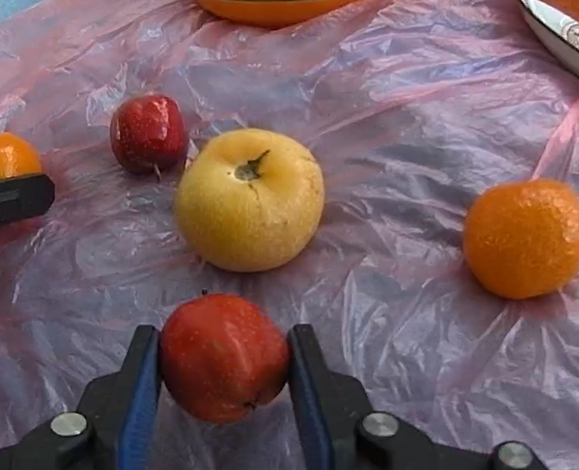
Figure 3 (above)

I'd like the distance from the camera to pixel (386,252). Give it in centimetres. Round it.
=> 16 centimetres
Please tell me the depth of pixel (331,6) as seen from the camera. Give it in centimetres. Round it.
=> 24 centimetres
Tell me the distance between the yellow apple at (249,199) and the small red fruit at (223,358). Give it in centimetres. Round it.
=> 6 centimetres
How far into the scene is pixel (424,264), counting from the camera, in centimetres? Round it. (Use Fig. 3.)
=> 16 centimetres
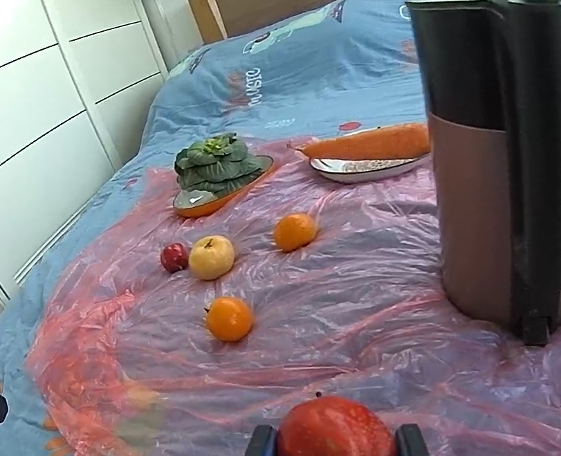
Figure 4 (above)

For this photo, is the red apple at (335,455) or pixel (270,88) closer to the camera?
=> the red apple at (335,455)
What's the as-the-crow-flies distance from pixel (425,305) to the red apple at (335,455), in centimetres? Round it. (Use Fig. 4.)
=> 25 centimetres
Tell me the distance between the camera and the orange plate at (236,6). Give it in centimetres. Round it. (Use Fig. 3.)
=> 25 centimetres
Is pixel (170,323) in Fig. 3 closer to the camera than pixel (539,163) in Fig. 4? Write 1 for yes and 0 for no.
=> 1
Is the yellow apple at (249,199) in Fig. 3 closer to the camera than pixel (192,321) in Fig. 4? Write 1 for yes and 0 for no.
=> 1
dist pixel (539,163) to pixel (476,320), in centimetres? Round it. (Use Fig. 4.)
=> 17 centimetres
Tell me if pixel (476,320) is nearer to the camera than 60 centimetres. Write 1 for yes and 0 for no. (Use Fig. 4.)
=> 1
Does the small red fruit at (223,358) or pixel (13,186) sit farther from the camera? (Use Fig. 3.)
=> pixel (13,186)
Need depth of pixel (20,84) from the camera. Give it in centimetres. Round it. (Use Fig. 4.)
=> 118 centimetres
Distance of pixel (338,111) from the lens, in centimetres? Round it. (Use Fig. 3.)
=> 20 centimetres
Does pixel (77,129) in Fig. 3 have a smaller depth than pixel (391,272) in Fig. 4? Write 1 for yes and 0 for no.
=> 1
